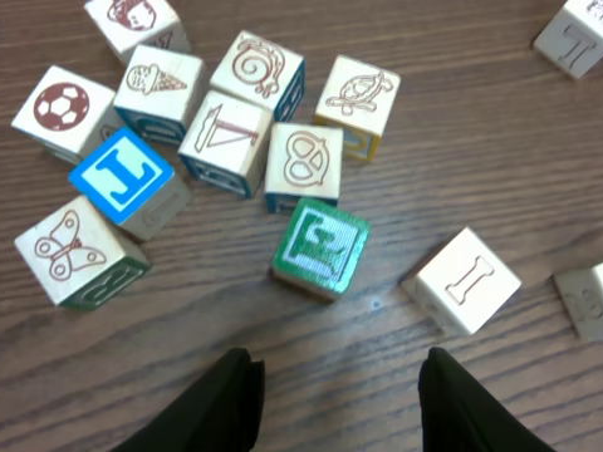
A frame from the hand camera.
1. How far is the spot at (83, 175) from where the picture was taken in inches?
6.3 inches.
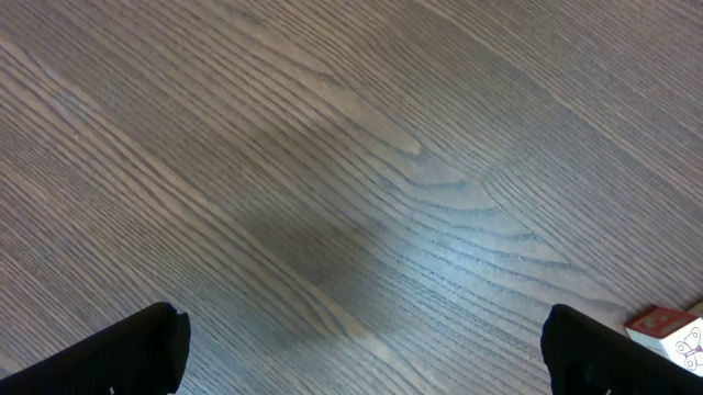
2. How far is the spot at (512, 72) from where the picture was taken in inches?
10.2 inches.
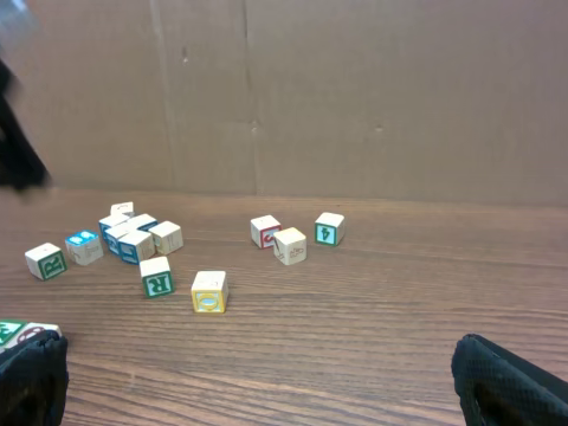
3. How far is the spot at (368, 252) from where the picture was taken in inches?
18.8 inches.
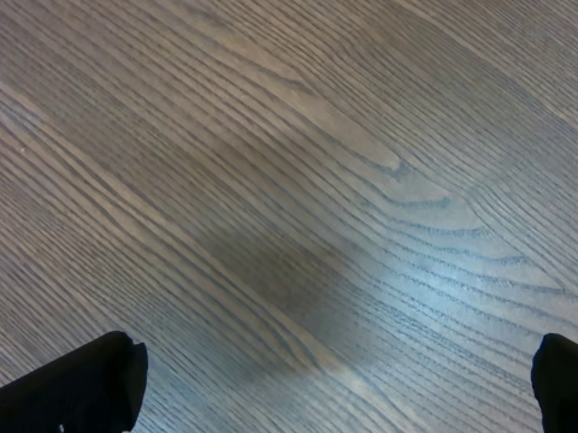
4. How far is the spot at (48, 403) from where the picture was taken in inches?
3.0 inches.
